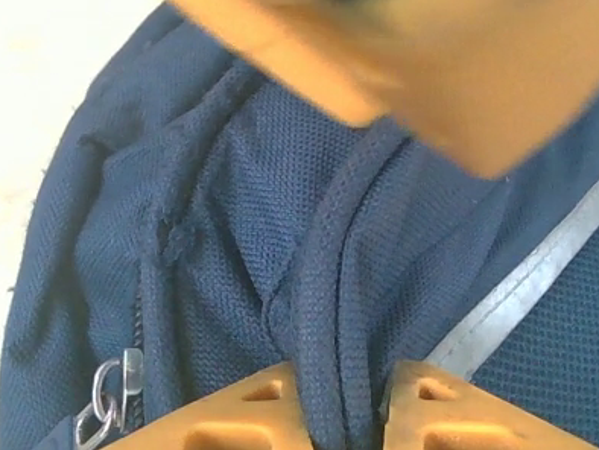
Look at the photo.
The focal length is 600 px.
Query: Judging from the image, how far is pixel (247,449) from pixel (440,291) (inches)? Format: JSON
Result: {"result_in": 2.2}
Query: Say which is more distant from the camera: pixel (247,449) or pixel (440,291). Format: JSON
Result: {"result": "pixel (440,291)"}
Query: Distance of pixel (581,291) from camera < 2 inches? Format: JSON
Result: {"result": false}
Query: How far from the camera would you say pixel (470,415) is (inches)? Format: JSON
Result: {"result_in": 2.9}
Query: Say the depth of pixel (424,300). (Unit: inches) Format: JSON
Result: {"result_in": 4.5}
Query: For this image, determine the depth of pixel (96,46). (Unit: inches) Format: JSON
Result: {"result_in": 11.1}
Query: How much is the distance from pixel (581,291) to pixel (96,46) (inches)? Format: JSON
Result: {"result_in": 9.4}
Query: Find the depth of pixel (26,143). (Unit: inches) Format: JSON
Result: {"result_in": 10.2}
